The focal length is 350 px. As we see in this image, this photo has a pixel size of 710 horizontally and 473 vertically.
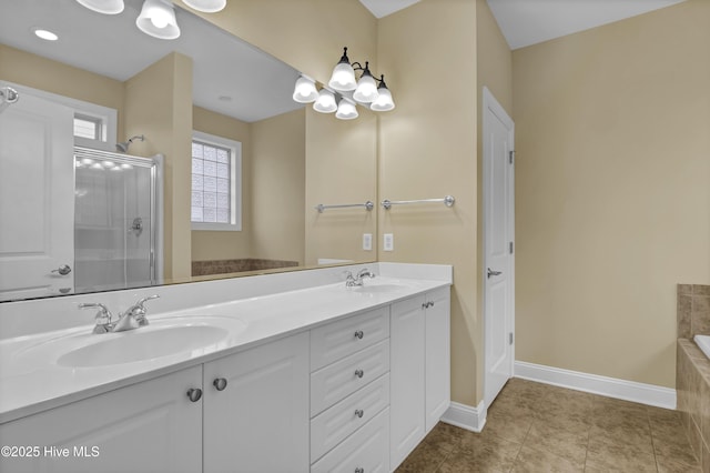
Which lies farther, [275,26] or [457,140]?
[457,140]

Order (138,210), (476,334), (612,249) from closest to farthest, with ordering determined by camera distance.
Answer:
(138,210)
(476,334)
(612,249)

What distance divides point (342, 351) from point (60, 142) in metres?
1.05

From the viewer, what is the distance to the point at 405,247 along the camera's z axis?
90.7 inches

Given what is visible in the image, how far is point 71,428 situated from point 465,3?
2.53 m

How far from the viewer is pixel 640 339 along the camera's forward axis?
95.0 inches

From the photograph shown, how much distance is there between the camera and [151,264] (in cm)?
120

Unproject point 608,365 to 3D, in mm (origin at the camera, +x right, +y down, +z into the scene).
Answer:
(1816, 926, 2510)

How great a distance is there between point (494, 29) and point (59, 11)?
2.42 metres

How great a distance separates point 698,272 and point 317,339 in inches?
101

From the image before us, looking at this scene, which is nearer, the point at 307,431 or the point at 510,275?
the point at 307,431

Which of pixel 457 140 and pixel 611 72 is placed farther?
pixel 611 72

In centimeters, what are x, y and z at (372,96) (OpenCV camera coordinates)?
(10, -84, 210)

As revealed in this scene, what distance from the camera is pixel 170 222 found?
4.12 ft

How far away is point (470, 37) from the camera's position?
2.06 m

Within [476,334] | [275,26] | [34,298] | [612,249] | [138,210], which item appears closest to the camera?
[34,298]

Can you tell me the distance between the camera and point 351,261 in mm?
2219

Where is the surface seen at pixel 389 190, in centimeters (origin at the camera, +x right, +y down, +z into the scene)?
(24, -31, 238)

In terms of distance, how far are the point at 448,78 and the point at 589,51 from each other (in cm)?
130

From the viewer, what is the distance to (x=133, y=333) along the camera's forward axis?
993 millimetres

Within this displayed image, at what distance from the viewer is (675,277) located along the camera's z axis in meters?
2.31

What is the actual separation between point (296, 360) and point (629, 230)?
2548 mm

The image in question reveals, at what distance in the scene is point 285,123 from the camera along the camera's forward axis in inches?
68.9
